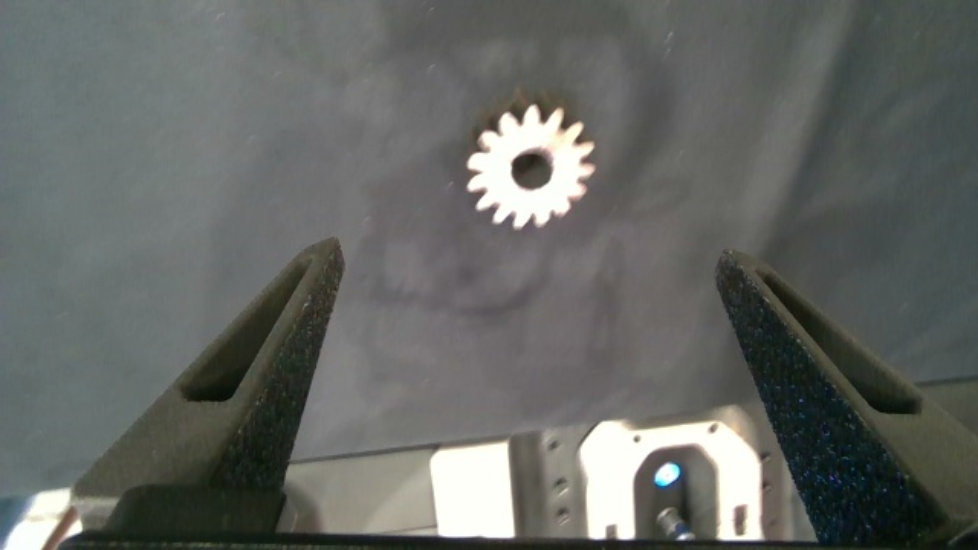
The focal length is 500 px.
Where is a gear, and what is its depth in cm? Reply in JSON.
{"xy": [538, 136], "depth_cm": 15.5}
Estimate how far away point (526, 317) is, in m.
0.231
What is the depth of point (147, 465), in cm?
6.4
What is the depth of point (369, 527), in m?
0.346
